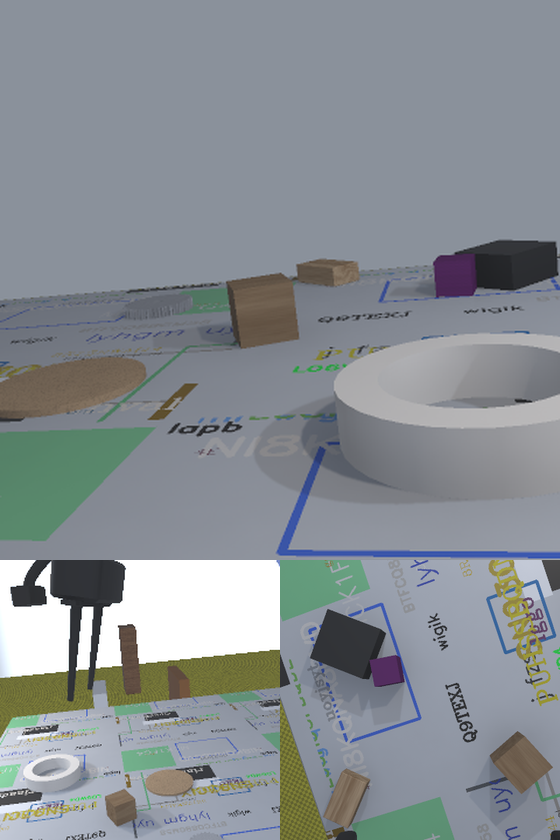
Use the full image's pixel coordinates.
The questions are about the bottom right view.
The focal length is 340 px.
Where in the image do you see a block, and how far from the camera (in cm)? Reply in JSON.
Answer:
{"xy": [520, 762], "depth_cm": 30.1}

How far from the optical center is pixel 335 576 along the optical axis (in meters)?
0.35

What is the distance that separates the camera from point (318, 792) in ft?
1.18

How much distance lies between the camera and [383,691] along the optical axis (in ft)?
1.15

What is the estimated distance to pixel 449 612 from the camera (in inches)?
13.35

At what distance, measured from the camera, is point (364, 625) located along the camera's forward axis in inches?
12.72

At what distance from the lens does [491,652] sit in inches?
13.24

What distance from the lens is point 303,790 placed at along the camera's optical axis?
1.17 meters

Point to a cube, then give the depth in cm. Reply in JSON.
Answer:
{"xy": [386, 670], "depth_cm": 32.2}

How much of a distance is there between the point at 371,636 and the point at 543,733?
191mm

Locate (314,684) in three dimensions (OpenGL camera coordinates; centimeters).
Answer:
(-10.8, 1.6, -35.7)

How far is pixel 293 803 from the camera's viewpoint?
1179 mm

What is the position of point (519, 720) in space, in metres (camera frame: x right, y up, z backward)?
(0.098, -0.020, -0.336)

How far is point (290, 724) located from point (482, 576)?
245mm

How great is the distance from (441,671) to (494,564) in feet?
0.38
